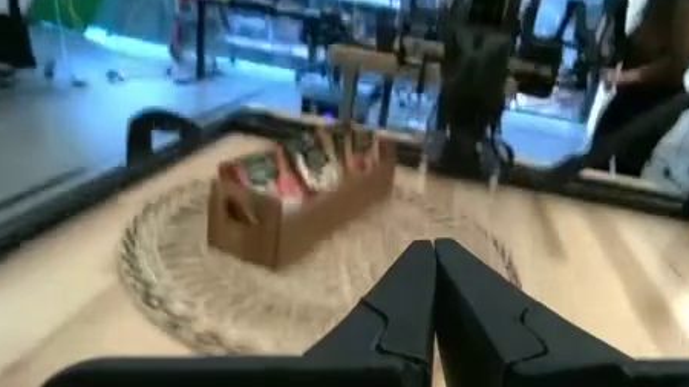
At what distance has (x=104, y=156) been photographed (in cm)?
271.4

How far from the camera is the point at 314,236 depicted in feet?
1.551

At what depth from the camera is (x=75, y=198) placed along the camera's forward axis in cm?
49.7

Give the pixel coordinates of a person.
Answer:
(656, 20)

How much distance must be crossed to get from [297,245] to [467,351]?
382mm

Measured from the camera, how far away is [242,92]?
4018mm

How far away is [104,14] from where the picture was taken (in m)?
4.325

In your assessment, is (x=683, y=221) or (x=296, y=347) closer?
(x=296, y=347)

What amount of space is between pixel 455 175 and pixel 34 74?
13.121ft

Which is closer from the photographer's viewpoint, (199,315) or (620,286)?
(199,315)

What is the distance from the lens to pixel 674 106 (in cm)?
68.9

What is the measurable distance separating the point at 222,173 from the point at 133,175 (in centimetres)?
18.4

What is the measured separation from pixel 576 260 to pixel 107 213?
1.611 feet

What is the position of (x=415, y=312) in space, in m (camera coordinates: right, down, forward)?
(0.010, 0.017, 0.071)

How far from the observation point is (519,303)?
0.237ft

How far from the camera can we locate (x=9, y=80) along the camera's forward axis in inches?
140.79

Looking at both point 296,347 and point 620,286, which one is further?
point 620,286

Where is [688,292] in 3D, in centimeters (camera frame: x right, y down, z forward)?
(36.2, 10.5, 49.1)
